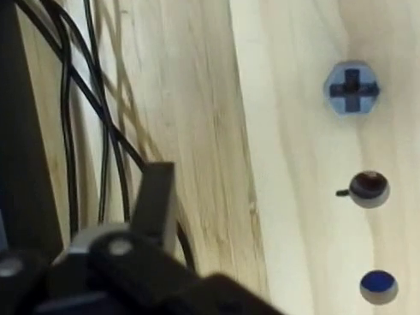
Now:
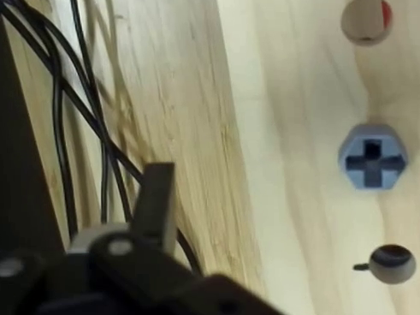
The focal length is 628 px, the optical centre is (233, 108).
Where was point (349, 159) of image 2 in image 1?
[332, 88]
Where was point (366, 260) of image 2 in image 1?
[347, 186]
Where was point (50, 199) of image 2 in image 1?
[50, 184]
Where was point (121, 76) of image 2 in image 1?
[124, 66]
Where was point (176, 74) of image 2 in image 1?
[174, 65]
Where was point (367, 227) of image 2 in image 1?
[347, 155]
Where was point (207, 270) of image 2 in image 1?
[197, 254]
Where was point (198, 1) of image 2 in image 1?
out of view
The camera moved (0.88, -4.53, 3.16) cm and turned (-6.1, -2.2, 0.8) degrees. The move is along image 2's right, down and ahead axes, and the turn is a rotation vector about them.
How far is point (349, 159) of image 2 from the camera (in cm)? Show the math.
Match in image 1: (332, 88)
Lens distortion: small
With the camera's turn undone = (332, 88) rotated by (6.1, 2.2, -0.8) degrees = (357, 19)
Parallax in y = 19 - 159 = -140 px
Pixels from centre = 19 - 108 = -89 px
Depth = (focal length * move down - pixels from centre * move ahead) / parallax = (628 * (-4.53) - (-89) * 3.16) / (-140) = (-2844.84 - (-281.24)) / (-140) = -2563.6 / (-140) = 18.3 cm
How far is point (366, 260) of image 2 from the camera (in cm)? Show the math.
Match in image 1: (347, 186)
Lens distortion: small
With the camera's turn undone = (347, 186) rotated by (6.1, 2.2, -0.8) degrees = (372, 117)
Parallax in y = 117 - 260 = -143 px
Pixels from centre = 117 - 108 = 9 px
Depth = (focal length * move down - pixels from centre * move ahead) / parallax = (628 * (-4.53) - 9 * 3.16) / (-143) = (-2844.84 - 28.44) / (-143) = -2873.28 / (-143) = 20.1 cm
